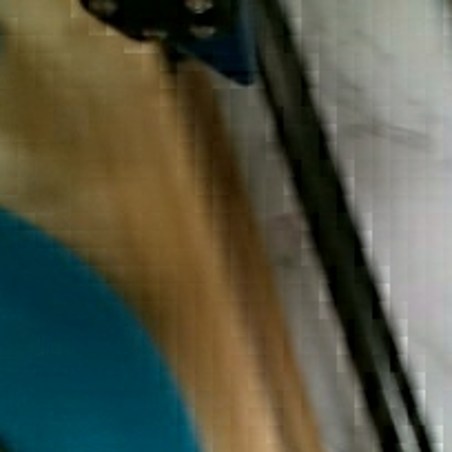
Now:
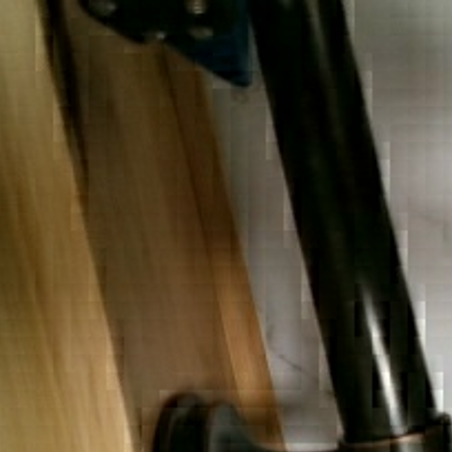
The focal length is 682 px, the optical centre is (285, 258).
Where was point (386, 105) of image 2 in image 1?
[394, 271]
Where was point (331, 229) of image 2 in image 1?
[376, 371]
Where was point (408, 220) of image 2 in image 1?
[414, 348]
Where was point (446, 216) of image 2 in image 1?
[439, 344]
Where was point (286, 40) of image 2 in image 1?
[344, 265]
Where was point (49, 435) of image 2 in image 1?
out of view
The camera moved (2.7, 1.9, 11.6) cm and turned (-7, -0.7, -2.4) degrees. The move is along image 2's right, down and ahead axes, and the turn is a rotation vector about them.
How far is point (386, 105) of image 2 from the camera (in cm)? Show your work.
Match in image 1: (394, 271)
Lens distortion: small
Corrected for the turn = (394, 271) rotated by (7, 0.7, 2.4) degrees = (404, 192)
Disparity in y = 192 - 105 = 87 px
Pixels from centre = 192 - 258 = -66 px
Depth = (focal length · move down - pixels from centre · move ahead) / disparity = (682 · 1.9 - (-66) · 11.6) / 87 = (1295.8 - (-765.6)) / 87 = 2061.4 / 87 = 23.7 cm
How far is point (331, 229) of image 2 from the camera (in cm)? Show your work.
Match in image 1: (376, 371)
Lens distortion: small
Corrected for the turn = (376, 371) rotated by (7, 0.7, 2.4) degrees = (380, 291)
Disparity in y = 291 - 229 = 62 px
Pixels from centre = 291 - 258 = 33 px
Depth = (focal length · move down - pixels from centre · move ahead) / disparity = (682 · 1.9 - 33 · 11.6) / 62 = (1295.8 - 382.8) / 62 = 913 / 62 = 14.7 cm
